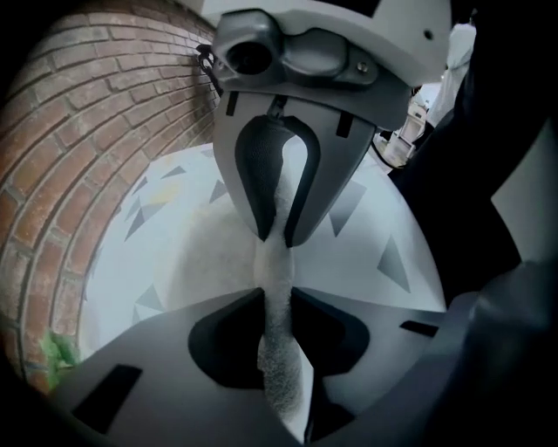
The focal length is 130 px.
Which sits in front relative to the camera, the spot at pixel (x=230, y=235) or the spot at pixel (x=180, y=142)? the spot at pixel (x=230, y=235)
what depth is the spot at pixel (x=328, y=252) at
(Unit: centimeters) about 13.7 centimeters
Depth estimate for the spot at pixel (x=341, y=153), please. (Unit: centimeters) about 7.2 centimeters
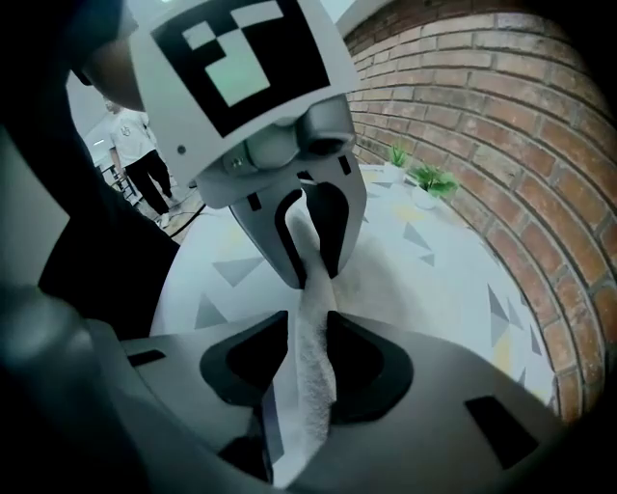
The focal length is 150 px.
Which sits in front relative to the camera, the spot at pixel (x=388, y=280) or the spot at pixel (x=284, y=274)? the spot at pixel (x=284, y=274)
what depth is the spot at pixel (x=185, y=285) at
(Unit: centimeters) about 15.4 centimeters
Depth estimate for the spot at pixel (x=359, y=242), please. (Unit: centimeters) about 20.9 centimeters
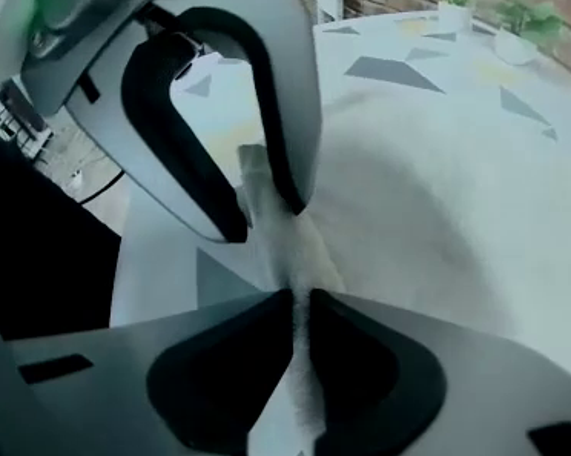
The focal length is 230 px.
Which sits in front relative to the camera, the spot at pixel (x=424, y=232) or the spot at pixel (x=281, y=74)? the spot at pixel (x=281, y=74)
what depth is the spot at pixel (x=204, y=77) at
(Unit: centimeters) about 30.1 centimeters
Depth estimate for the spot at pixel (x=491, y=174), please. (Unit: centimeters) about 12.8 centimeters
